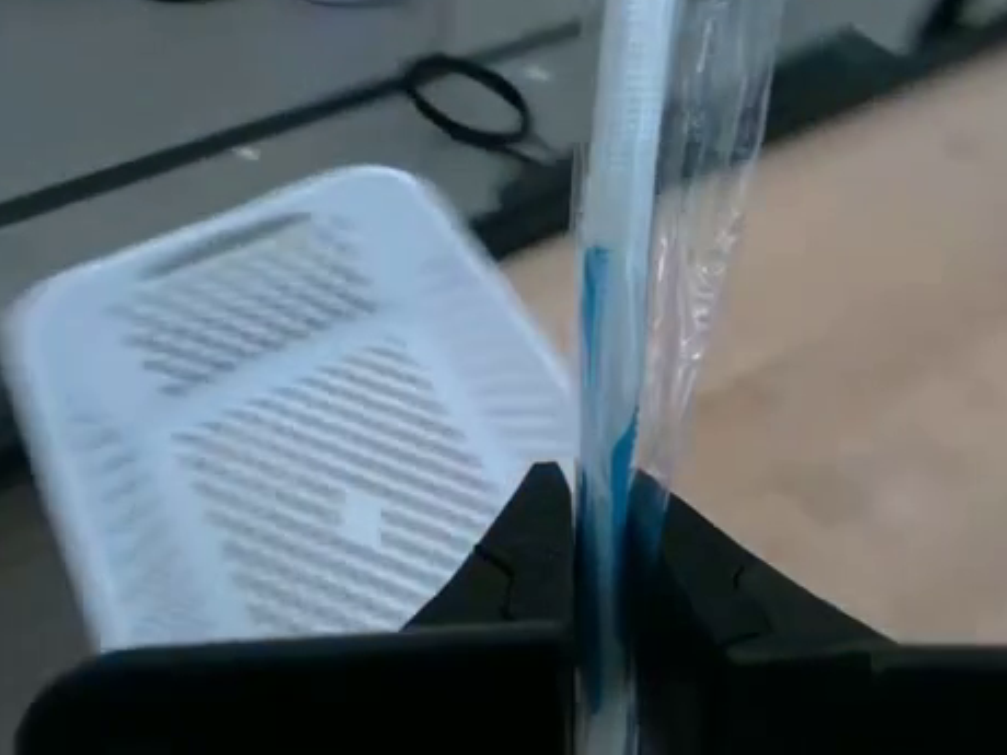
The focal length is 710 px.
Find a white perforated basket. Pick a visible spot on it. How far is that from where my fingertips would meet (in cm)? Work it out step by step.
Where the fingertips would meet: at (592, 491), depth ≈ 11.0 cm
White perforated basket: at (285, 373), depth ≈ 31.5 cm
Forward = object depth − fingertip depth = 31.5 − 11.0 = 20.5 cm
Right of the fingertips ≈ -11.7 cm
Down from the fingertips ≈ -1.7 cm
Straight-line distance = √(forward² + right² + down²) = √(20.5² + (-11.7)² + (-1.7)²) = 23.7 cm
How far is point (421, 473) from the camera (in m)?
0.30
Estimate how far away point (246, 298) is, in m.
0.28
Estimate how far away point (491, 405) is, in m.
0.29
